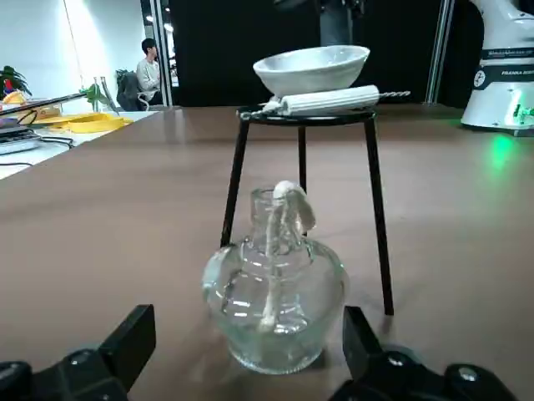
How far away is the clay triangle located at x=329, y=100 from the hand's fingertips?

about 11.4 cm

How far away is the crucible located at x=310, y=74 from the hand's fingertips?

about 12.2 cm

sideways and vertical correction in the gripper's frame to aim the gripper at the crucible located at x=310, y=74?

3.0 cm right, 11.6 cm up

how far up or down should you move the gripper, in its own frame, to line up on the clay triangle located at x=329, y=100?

10.3 cm up

